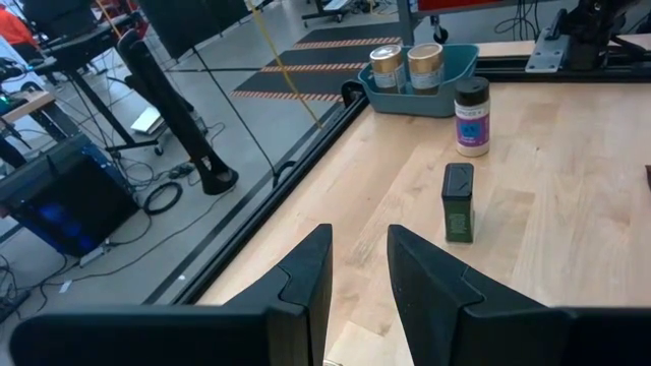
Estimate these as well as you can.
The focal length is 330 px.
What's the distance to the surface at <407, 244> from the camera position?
The camera is 8.7 centimetres from the surface at <407, 244>.
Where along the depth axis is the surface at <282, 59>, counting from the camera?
Estimated at 359.2 centimetres.
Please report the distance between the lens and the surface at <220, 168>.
It's roughly 214.0 centimetres from the lens.
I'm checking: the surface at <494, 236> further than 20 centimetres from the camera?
Yes
